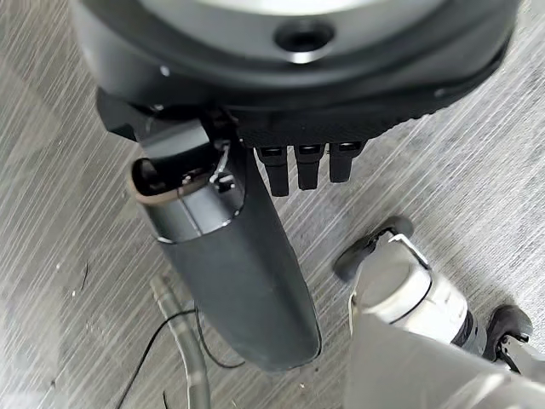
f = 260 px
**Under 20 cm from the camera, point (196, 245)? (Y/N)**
Y.

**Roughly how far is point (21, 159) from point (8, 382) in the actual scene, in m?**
0.797 m.

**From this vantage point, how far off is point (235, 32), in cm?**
4.2 cm.

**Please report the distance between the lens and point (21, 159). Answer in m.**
0.840 m.

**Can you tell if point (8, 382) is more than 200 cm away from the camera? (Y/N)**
N.

